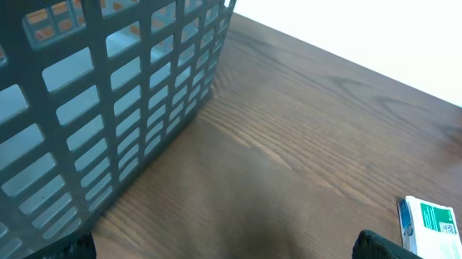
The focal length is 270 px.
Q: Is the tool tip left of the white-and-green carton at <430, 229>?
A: Yes
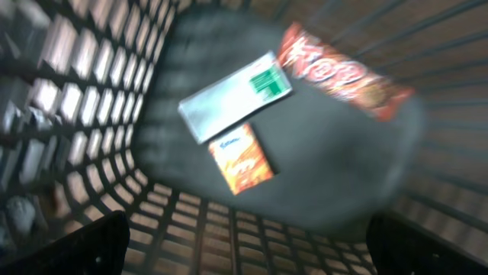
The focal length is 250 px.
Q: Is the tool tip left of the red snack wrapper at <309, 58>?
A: Yes
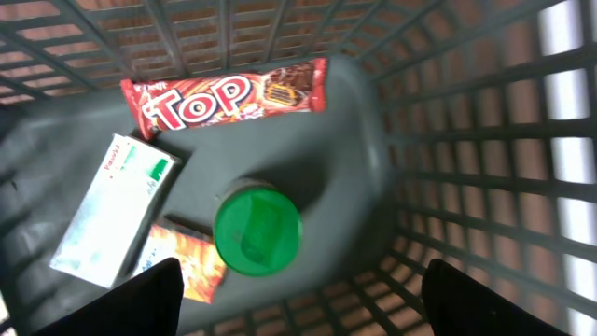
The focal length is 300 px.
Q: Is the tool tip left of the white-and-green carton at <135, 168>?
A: No
